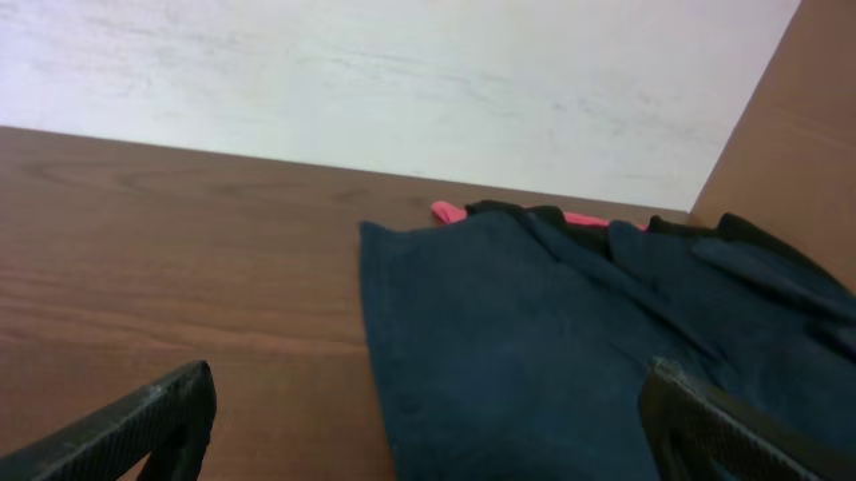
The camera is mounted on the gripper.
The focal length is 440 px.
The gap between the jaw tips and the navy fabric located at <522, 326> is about 276 millimetres.
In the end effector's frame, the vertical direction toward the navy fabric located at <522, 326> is down.
